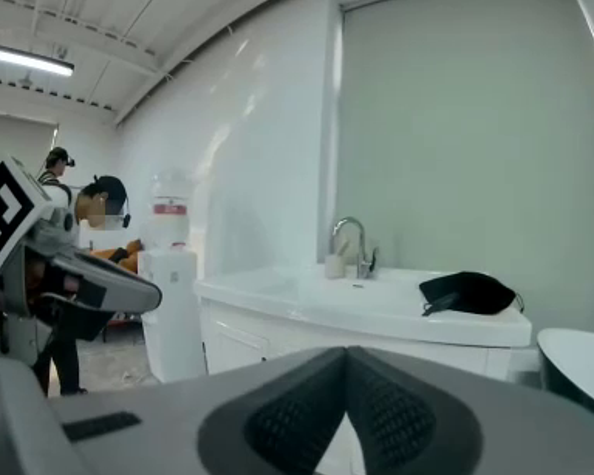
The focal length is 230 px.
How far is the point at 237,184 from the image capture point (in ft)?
4.841

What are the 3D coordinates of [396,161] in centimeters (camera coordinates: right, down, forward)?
(47.8, -37.3, 103.2)

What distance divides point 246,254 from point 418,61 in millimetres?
1467

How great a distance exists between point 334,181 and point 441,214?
22.66 inches

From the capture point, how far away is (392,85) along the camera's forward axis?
1.038 m

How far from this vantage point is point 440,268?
90.9 cm

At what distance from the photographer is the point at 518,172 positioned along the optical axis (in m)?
0.700

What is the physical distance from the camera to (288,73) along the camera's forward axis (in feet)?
4.106

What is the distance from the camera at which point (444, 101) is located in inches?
34.70

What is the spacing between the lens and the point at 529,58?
0.600m

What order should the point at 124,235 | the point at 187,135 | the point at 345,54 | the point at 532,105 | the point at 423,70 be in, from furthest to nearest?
1. the point at 124,235
2. the point at 187,135
3. the point at 345,54
4. the point at 423,70
5. the point at 532,105

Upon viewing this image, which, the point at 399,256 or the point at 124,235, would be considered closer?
the point at 399,256

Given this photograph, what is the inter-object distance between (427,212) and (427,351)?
711 mm

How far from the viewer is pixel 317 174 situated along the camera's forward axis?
3.673 ft

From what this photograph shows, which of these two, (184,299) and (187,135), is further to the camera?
(187,135)

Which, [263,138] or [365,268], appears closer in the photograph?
[365,268]

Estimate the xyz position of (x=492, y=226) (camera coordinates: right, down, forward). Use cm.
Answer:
(82.1, -4.2, 77.5)

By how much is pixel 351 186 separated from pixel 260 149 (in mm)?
599

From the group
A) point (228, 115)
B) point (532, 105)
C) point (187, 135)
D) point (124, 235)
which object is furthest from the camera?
point (124, 235)

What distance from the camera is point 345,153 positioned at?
1195mm

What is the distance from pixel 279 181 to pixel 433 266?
899 mm

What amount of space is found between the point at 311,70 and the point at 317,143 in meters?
0.473

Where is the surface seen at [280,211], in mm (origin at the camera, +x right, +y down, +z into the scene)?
(-88, -140, 1253)
